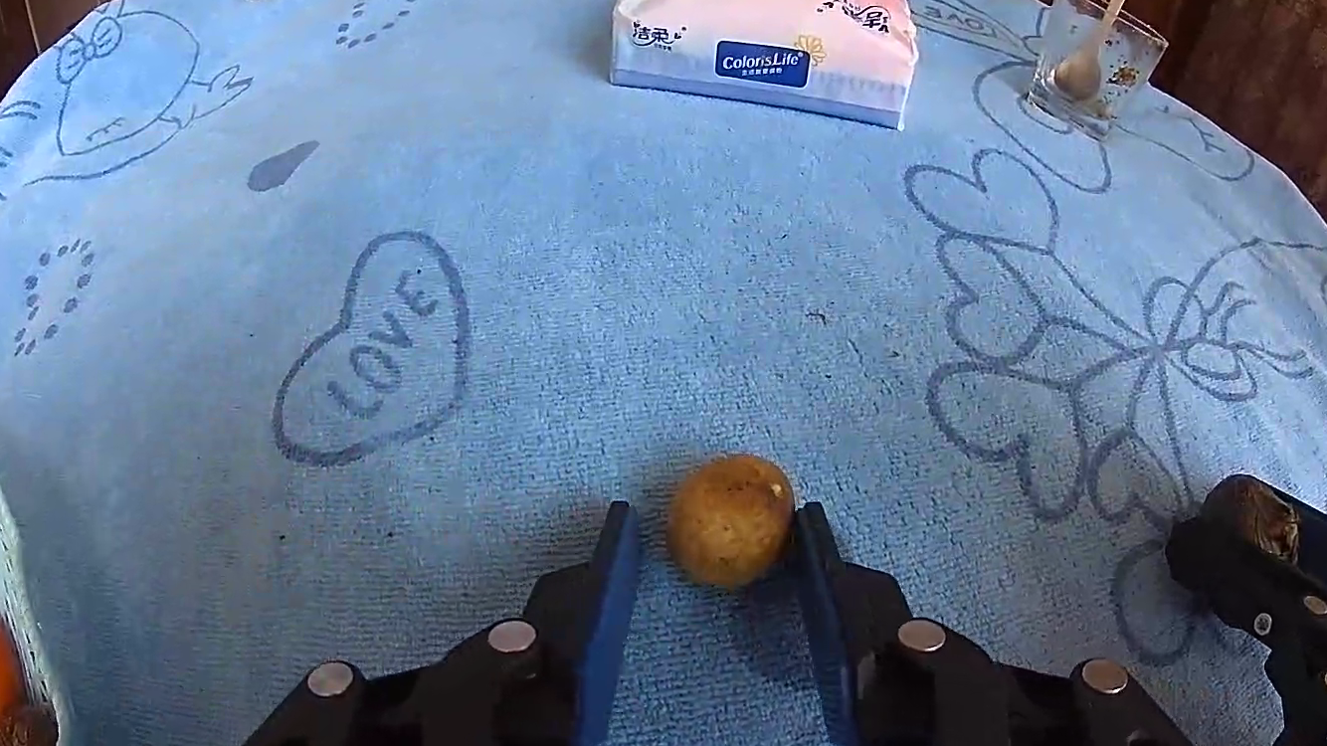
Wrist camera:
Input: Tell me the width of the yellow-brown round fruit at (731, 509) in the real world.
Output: 23 millimeters
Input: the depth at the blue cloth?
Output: 155 millimeters
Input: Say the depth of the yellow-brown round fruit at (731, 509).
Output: 112 millimeters
